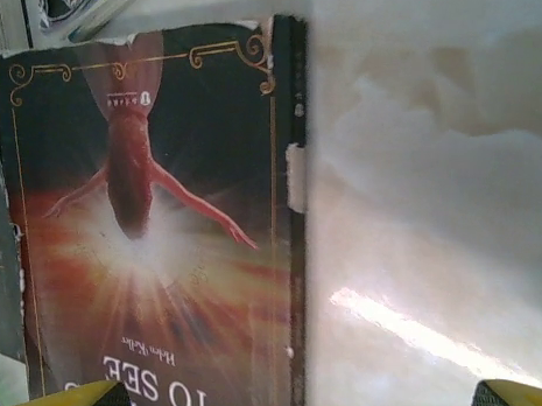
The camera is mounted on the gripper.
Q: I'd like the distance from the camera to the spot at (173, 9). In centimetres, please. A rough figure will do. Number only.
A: 17
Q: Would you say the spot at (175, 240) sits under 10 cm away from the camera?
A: nope
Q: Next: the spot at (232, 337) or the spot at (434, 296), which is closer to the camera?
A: spot at (434, 296)
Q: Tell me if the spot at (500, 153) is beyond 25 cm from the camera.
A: nope
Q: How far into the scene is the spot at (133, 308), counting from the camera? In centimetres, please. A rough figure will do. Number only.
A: 19
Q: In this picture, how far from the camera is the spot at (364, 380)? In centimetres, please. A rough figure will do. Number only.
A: 14
